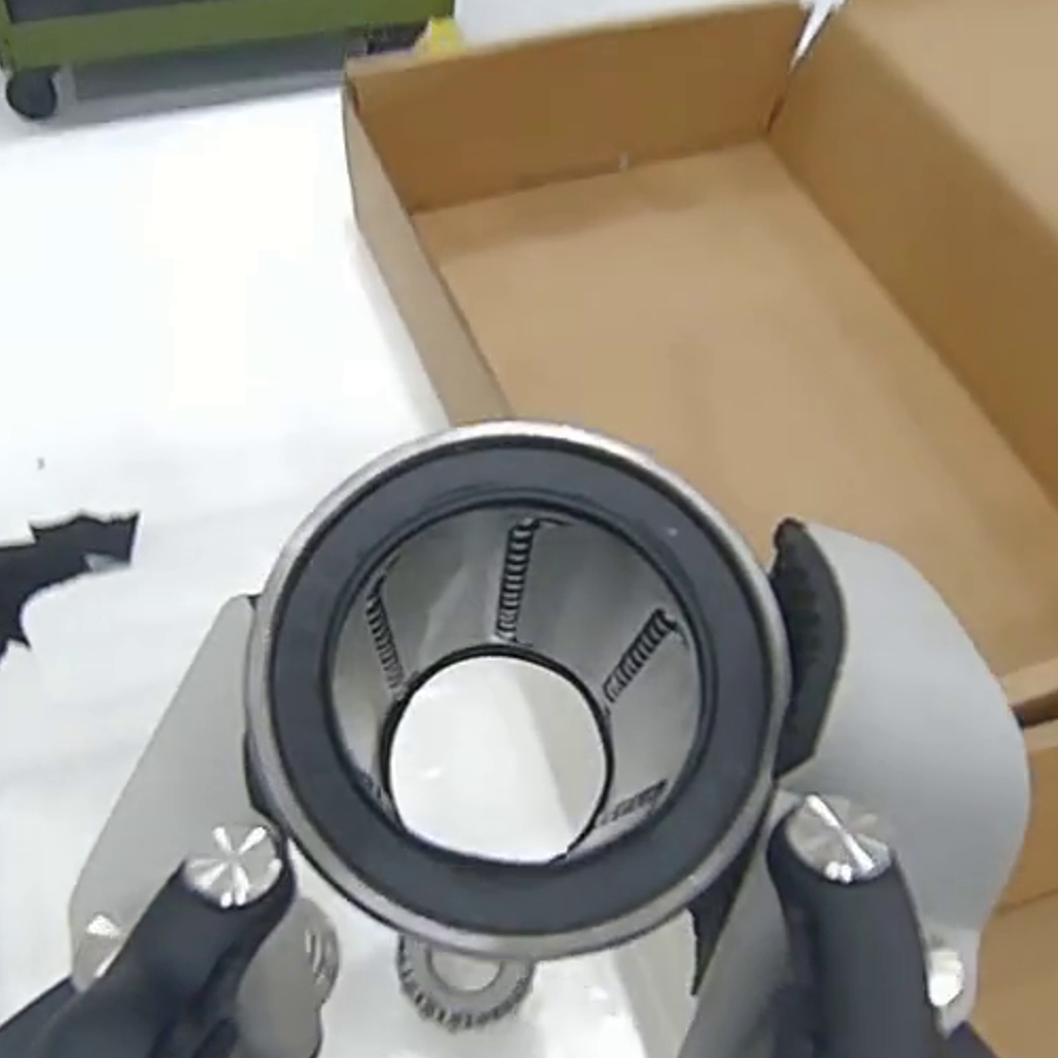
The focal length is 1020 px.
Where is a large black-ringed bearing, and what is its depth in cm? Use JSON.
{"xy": [587, 900], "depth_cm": 9.1}
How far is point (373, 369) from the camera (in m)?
0.401
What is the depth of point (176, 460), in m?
0.377
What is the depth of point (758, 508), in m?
0.362
